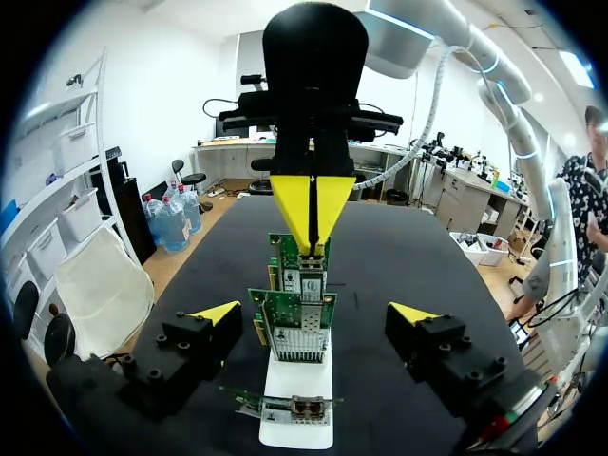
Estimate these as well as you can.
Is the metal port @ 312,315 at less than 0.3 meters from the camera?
yes
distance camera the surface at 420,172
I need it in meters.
2.314 meters
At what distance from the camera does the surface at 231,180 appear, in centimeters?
312.5 centimeters
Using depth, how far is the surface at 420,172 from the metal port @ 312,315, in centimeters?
274.2 centimeters
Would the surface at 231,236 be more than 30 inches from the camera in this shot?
no
